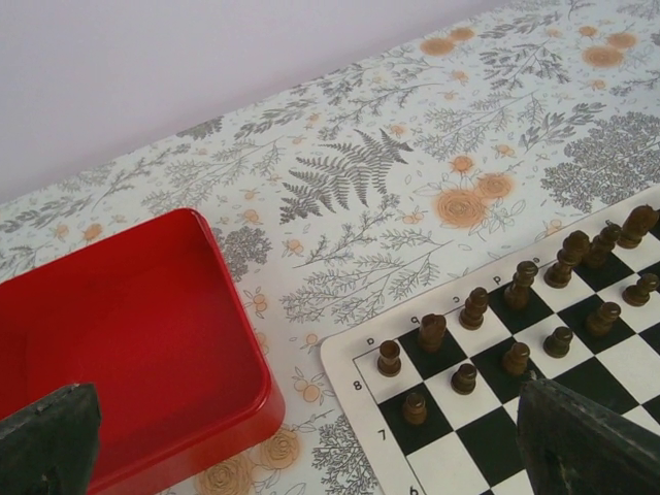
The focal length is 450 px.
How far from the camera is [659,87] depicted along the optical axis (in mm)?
476

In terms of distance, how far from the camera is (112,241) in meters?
0.353

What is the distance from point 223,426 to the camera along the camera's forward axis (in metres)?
0.257

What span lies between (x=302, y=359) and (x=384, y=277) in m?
0.095

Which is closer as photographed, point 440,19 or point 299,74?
point 299,74

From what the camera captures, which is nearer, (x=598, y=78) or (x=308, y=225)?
(x=308, y=225)

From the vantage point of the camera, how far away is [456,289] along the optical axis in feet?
1.176

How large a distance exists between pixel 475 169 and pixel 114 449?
0.384 m

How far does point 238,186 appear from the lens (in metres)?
0.451

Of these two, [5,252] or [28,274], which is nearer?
[28,274]

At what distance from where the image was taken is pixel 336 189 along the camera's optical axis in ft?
1.428

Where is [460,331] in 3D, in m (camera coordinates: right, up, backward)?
(0.095, -0.062, -0.337)

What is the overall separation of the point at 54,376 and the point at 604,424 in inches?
15.10

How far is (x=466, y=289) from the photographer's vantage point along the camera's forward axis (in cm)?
35.8

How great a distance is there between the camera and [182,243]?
0.384 metres

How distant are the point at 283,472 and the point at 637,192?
1.213ft

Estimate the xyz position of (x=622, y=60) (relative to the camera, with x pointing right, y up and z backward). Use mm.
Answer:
(319, 205, -508)

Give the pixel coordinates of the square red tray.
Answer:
(118, 319)
